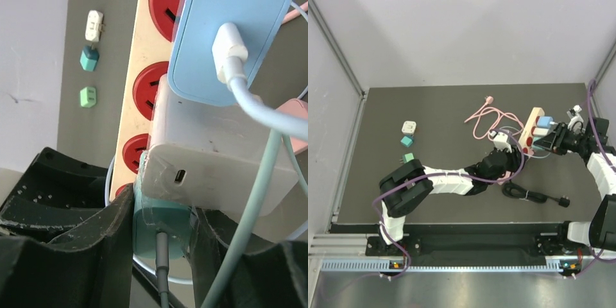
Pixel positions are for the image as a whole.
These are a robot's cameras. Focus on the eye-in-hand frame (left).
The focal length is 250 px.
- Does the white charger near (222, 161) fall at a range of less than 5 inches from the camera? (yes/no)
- Yes.
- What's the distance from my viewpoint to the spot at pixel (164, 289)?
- 9.8 centimeters.
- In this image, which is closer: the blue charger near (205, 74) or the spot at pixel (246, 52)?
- The spot at pixel (246, 52).
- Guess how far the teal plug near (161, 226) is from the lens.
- 11.4 centimeters.
